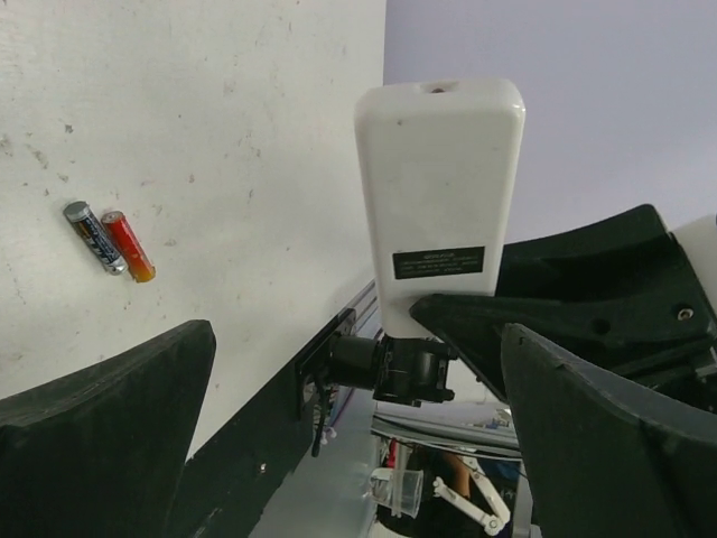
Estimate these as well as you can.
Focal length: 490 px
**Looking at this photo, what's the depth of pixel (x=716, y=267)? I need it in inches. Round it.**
Estimated at 8 in.

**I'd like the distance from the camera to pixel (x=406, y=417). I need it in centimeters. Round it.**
The camera is 93 cm from pixel (x=406, y=417).

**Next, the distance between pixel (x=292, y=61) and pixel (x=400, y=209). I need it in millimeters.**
314 mm

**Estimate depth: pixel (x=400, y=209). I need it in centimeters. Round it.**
Approximately 18 cm.

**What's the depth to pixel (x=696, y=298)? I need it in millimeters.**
Roughly 198 mm from the viewpoint.

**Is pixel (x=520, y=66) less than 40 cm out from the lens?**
no

